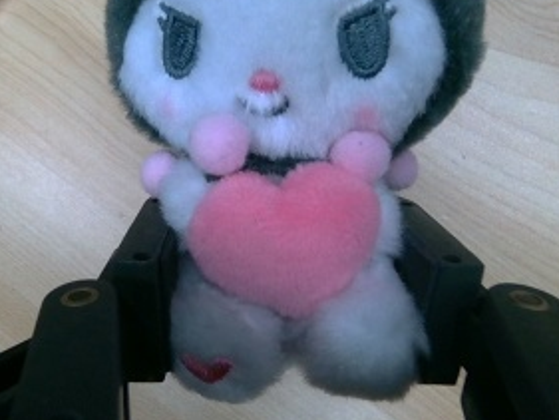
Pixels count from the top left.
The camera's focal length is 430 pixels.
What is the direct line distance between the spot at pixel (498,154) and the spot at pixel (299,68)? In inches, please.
approx. 6.3 in
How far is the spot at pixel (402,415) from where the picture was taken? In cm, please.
approx. 20.4 cm
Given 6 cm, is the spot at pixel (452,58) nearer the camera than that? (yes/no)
no
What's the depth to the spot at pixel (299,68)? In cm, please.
approx. 7.1 cm
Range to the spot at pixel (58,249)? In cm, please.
approx. 20.3 cm
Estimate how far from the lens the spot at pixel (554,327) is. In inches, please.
approx. 2.7 in
